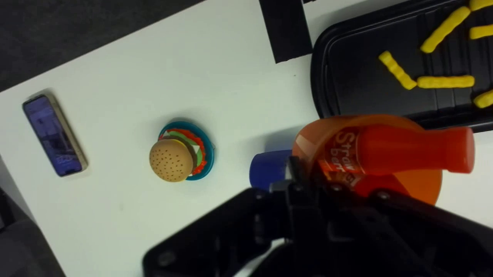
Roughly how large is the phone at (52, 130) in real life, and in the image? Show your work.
Actual size ≈ 14.9 cm
Edges: (35, 96), (74, 173)
Size in pixels = √((74 − 35)² + (173 − 96)²) = 86 px
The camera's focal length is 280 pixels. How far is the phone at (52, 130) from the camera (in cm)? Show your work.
Depth = focal length × actual size / size in pixels = 280 × 14.9 / 86 = 48.5 cm
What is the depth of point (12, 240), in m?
1.89
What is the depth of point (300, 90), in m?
0.37
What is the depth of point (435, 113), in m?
0.33
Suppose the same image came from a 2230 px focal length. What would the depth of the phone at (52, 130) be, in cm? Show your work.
Depth = focal length × actual size / size in pixels = 2230 × 14.9 / 86 = 386.4 cm
